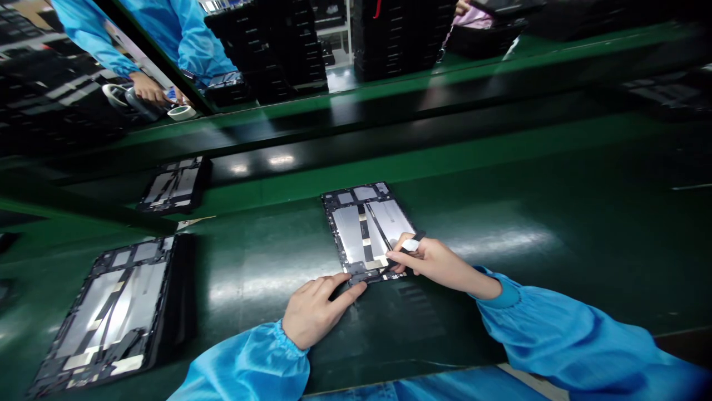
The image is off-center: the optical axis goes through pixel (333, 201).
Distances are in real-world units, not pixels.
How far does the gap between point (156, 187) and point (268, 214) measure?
0.370m

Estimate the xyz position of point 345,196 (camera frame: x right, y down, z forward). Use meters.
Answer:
(0.026, -0.015, 0.388)

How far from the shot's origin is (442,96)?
35.08 inches

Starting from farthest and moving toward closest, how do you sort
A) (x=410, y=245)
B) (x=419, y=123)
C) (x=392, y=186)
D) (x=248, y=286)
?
(x=419, y=123), (x=392, y=186), (x=248, y=286), (x=410, y=245)

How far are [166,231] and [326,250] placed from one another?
0.390m

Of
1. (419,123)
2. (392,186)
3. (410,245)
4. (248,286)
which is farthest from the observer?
(419,123)

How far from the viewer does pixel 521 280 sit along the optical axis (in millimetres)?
281

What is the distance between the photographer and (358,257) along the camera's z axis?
306 mm

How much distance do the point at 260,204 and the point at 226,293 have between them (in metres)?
0.241

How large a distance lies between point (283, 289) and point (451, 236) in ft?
1.095

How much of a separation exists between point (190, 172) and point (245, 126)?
17.12 inches

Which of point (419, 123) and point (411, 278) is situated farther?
point (419, 123)

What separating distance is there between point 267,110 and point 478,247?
95.9cm

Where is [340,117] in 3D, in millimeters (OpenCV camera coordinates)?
(34, -565, 893)

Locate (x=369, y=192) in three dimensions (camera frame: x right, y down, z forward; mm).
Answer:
(79, -27, 386)

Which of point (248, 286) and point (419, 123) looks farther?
point (419, 123)

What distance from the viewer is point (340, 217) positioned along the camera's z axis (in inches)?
14.16

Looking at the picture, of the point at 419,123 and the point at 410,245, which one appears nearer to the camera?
the point at 410,245

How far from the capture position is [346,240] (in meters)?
0.328

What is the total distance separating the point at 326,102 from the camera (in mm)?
760

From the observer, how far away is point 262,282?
0.323m

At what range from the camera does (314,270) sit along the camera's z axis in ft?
1.069

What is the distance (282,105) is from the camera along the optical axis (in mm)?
749
